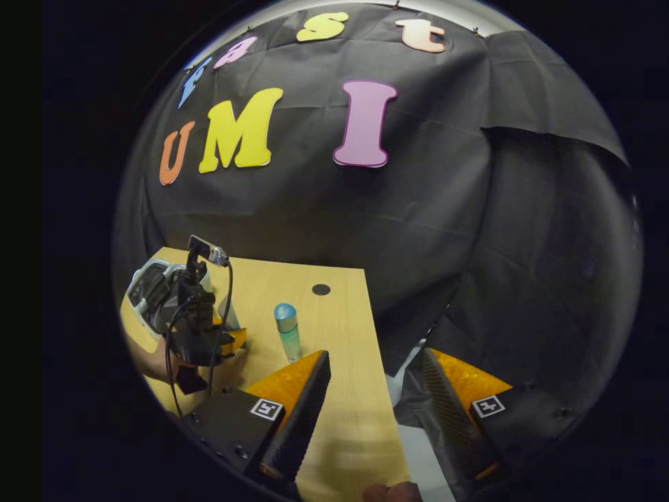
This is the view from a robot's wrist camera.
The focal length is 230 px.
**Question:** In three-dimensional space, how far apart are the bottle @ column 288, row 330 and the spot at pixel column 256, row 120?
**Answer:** around 744 millimetres

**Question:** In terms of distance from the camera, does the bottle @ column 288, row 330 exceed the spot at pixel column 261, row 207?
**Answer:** no

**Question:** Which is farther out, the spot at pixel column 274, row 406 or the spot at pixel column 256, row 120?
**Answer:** the spot at pixel column 256, row 120

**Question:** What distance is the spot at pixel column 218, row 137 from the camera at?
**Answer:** around 658 millimetres

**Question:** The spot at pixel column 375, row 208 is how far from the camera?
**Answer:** around 733 millimetres

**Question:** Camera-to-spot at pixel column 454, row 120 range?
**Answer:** around 590 millimetres

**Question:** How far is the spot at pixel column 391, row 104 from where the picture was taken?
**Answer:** around 583 millimetres

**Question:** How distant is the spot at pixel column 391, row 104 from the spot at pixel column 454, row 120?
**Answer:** around 222 millimetres

